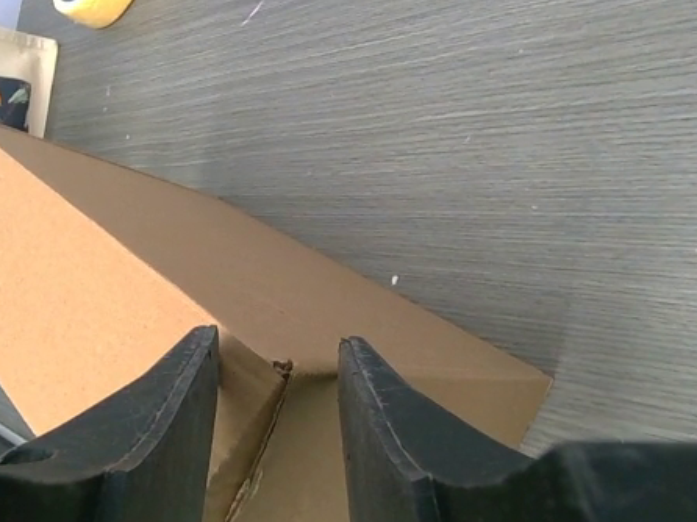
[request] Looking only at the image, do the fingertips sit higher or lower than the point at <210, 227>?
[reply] lower
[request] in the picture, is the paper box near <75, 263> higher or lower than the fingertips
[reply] higher
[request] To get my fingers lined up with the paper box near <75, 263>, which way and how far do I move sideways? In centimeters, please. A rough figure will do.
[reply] 7 left
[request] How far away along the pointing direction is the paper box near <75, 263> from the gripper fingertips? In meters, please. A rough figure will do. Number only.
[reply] 0.05
